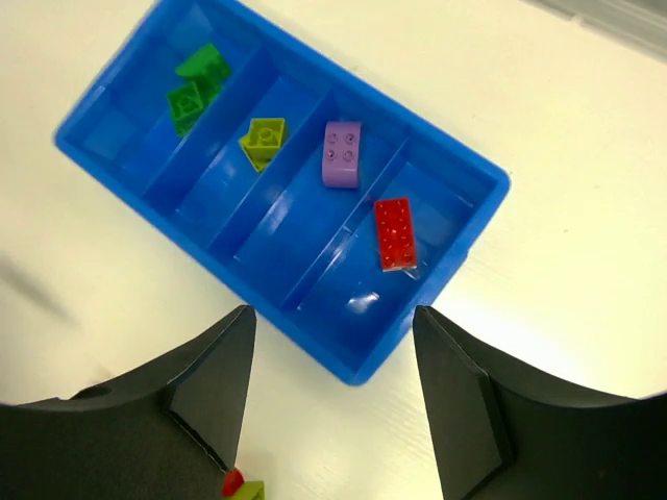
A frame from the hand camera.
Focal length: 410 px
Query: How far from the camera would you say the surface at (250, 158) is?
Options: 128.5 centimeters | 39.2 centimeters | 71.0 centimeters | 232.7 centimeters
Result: 39.2 centimeters
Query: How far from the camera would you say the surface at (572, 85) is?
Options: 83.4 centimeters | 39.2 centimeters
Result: 39.2 centimeters
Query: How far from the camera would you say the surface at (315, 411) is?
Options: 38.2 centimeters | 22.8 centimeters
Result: 38.2 centimeters
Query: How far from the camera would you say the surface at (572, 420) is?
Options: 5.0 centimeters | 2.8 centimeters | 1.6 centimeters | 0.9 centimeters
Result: 5.0 centimeters
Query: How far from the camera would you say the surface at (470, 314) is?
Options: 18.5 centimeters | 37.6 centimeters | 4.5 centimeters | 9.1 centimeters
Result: 37.6 centimeters
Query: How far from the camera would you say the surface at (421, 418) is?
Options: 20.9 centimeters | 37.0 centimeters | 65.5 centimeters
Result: 37.0 centimeters
